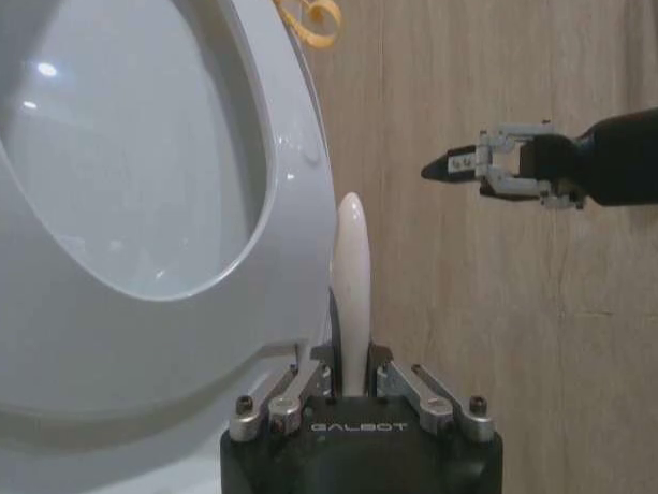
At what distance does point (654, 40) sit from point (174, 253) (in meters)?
0.645

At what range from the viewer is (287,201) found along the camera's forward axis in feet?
1.127

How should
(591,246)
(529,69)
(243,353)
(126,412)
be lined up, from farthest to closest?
(529,69)
(591,246)
(243,353)
(126,412)

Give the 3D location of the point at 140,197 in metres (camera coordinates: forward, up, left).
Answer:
(0.326, 0.035, 0.175)

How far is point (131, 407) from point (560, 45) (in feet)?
2.178

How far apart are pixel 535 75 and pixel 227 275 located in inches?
21.32

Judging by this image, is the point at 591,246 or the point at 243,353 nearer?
the point at 243,353

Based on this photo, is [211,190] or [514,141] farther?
[211,190]

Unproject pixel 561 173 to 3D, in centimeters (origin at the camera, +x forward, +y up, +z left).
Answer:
(25.3, 4.1, -17.5)

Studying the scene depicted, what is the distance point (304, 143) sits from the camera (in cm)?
37.7

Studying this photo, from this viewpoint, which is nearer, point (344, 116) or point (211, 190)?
point (211, 190)

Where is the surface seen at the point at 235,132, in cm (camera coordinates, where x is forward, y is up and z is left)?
(38.6, 9.5, 10.3)

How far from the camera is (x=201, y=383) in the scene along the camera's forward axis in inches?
11.66

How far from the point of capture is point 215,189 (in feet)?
1.234

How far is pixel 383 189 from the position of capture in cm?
71.5

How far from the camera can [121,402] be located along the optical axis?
0.826ft

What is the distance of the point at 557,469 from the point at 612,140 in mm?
415

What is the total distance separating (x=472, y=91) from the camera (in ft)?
2.001

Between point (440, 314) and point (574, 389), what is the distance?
0.695ft

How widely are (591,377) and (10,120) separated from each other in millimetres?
677

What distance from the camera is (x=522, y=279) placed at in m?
0.536

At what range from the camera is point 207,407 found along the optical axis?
1.030ft

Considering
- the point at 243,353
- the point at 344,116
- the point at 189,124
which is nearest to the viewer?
the point at 243,353
